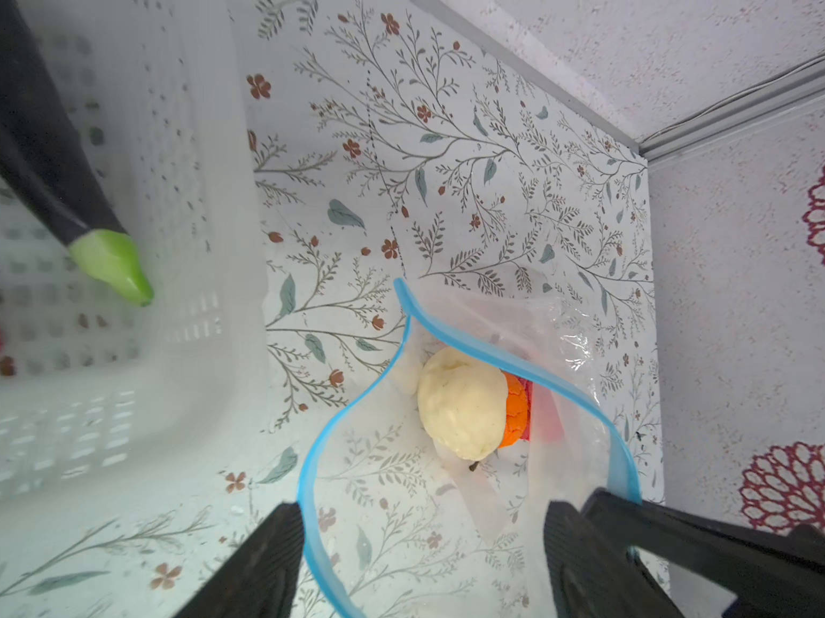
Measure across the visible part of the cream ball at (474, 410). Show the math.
True span ≈ 6.7 cm
Opposite edges: (418, 385), (505, 424)
Apparent span = √((505 - 418)² + (424 - 385)²) = 95 px
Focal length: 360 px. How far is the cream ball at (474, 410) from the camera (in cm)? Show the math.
Depth = focal length × true span / apparent span = 360 × 6.7 / 95 = 25.4 cm
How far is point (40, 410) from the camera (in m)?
0.18
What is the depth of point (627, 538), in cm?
12.2
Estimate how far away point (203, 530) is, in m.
0.22
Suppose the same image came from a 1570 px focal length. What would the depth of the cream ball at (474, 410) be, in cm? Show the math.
Depth = focal length × true span / apparent span = 1570 × 6.7 / 95 = 110.7 cm
